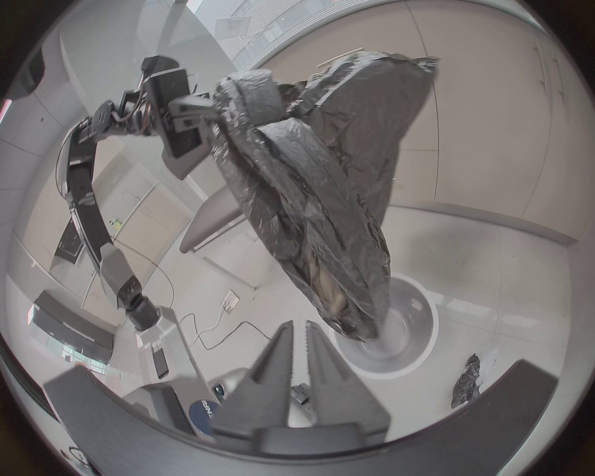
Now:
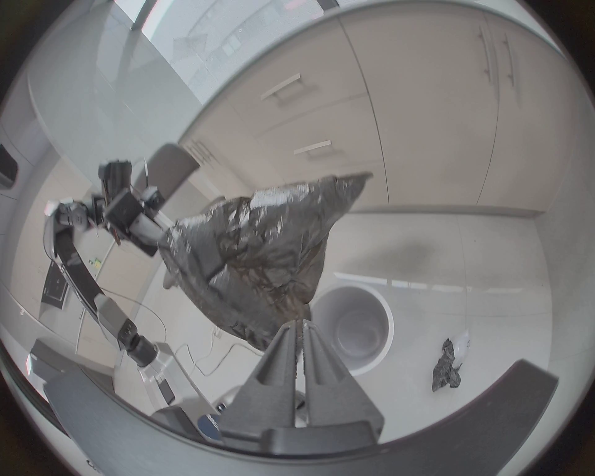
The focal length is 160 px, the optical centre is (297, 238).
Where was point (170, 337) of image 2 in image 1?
[177, 303]
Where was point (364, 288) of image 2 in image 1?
[410, 281]
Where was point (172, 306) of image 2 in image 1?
[186, 273]
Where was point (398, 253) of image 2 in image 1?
[437, 255]
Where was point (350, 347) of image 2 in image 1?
[371, 347]
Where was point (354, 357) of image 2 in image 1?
[374, 358]
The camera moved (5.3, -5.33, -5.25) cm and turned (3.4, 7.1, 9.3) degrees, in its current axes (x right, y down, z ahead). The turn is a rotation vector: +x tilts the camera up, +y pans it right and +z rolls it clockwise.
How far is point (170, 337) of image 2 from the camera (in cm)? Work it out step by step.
Same point in image 1: (177, 303)
Lens distortion: too large to triangulate
Depth ≈ 98.7 cm
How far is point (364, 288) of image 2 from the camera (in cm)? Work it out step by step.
Same point in image 1: (410, 281)
Lens distortion: too large to triangulate
Depth ≈ 37.8 cm
